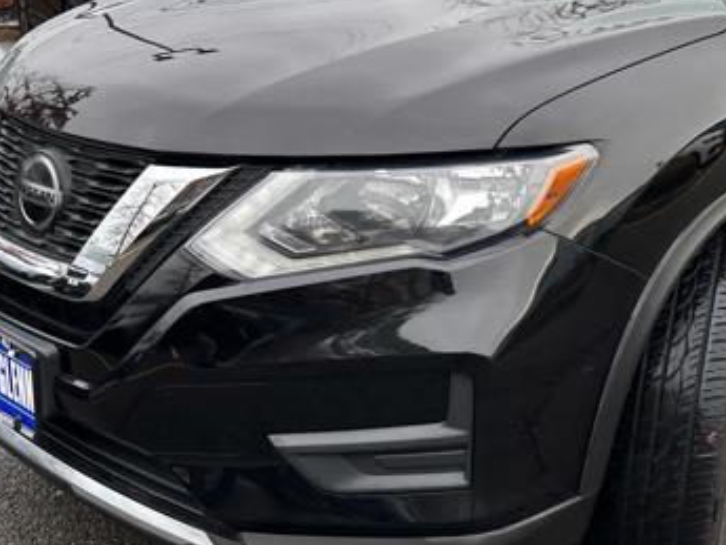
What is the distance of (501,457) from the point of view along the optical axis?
68.9 inches

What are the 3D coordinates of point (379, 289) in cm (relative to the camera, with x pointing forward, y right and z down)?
(170, 3, 3)

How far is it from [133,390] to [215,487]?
0.21m

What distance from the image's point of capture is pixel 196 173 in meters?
1.80

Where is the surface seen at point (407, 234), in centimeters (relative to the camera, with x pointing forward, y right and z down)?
(172, 7, -6)

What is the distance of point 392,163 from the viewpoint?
1.74 metres

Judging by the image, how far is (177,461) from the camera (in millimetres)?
1847

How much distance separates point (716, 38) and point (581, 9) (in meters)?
0.31

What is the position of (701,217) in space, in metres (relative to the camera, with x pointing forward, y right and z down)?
(1.93, 0.62, -0.10)

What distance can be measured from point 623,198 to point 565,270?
0.18 m

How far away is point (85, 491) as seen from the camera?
2.01 metres

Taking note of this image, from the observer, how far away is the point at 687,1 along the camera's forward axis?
2299 mm

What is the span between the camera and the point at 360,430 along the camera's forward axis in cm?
174

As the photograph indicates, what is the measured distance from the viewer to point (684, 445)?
196cm

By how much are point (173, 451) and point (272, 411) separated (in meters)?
0.21

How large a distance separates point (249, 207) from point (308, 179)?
0.10 m

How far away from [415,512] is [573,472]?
0.29 meters

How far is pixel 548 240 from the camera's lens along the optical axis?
1.71 meters

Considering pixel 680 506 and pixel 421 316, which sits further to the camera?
pixel 680 506
